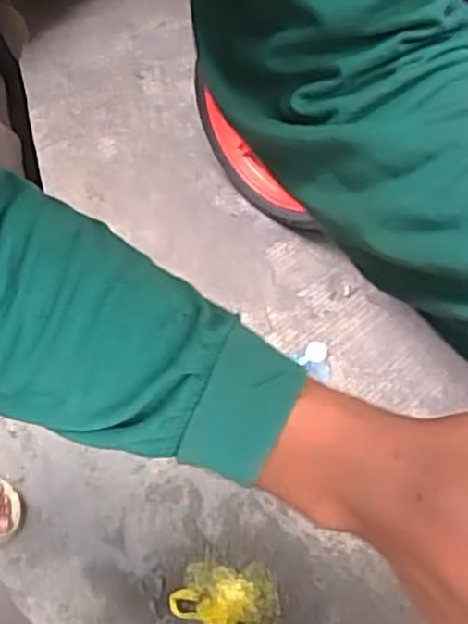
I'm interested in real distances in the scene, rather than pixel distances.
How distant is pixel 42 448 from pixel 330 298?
0.754 meters

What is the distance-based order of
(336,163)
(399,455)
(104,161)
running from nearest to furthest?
(399,455)
(336,163)
(104,161)

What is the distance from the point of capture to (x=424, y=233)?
0.291m

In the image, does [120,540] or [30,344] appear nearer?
[30,344]

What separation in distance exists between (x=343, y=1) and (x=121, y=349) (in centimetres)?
17.4

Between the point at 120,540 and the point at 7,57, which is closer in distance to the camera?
the point at 7,57

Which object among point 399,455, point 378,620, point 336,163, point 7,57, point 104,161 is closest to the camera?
point 399,455

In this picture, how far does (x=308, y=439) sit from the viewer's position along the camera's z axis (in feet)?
0.986

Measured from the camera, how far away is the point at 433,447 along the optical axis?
10.77 inches

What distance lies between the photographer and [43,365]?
302 millimetres

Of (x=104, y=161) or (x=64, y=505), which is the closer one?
(x=64, y=505)

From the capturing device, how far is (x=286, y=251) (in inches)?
68.87

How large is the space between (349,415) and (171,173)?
64.93 inches

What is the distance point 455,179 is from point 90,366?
16.8 centimetres

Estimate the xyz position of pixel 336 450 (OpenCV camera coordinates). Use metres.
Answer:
(0.041, 0.056, 0.295)

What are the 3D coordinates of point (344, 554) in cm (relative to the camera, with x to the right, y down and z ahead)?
(18.8, 41.7, 127.3)

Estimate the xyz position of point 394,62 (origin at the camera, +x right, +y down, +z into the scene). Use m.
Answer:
(0.070, -0.110, 0.312)

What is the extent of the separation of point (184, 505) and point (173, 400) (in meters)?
1.041

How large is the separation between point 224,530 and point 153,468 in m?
0.167

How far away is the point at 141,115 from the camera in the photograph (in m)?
2.018

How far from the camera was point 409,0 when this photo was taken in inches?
11.87

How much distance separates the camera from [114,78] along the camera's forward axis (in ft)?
6.885

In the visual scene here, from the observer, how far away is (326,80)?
0.318m
